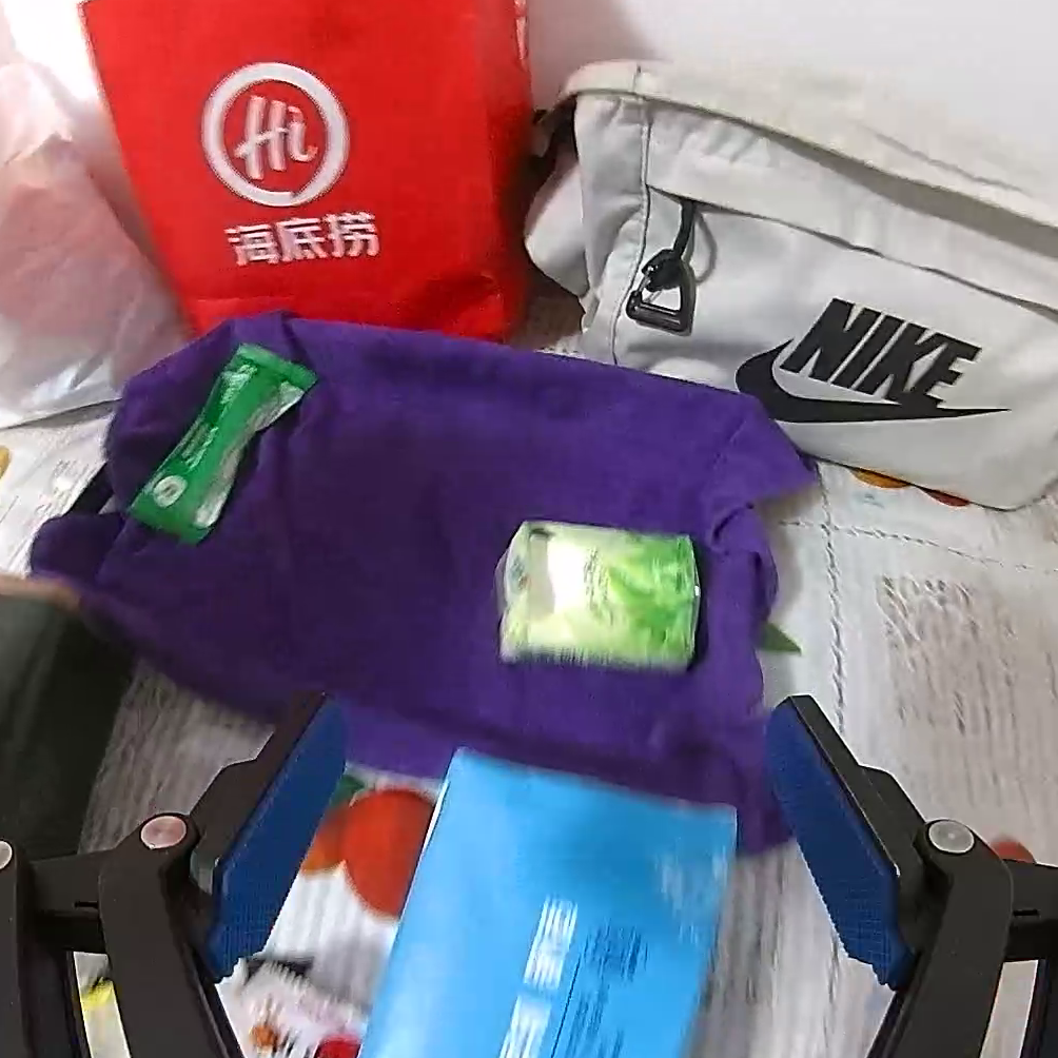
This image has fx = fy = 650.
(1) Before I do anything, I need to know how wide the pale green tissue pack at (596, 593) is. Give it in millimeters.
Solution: Around 80 millimeters, I'd say.
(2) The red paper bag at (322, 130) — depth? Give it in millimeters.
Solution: It's 264 millimeters away.
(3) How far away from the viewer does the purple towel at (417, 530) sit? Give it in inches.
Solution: Estimated at 11.7 inches.
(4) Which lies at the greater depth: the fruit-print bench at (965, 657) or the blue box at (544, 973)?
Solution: That would be the fruit-print bench.
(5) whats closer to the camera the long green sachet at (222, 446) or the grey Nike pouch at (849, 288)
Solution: Going with the grey Nike pouch.
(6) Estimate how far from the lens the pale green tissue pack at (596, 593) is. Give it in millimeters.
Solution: Estimated at 252 millimeters.
